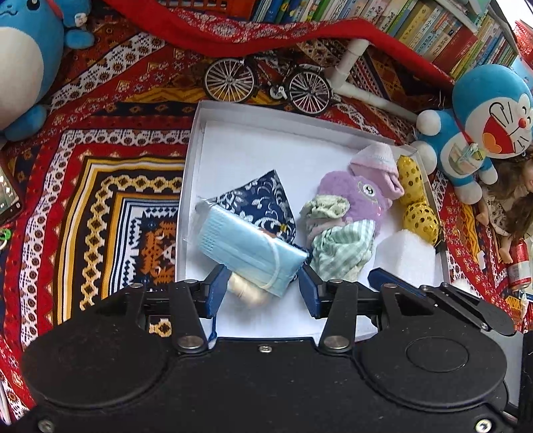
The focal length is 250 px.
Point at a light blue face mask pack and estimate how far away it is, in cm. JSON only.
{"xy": [228, 239], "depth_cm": 16.9}
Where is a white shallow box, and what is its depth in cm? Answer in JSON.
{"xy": [236, 143], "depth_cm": 25.1}
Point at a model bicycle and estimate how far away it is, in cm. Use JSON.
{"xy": [230, 80], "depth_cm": 27.4}
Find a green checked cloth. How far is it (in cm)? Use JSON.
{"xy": [341, 251], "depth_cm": 17.7}
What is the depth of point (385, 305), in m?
0.077
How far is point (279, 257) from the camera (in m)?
0.165
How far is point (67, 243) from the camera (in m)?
0.167
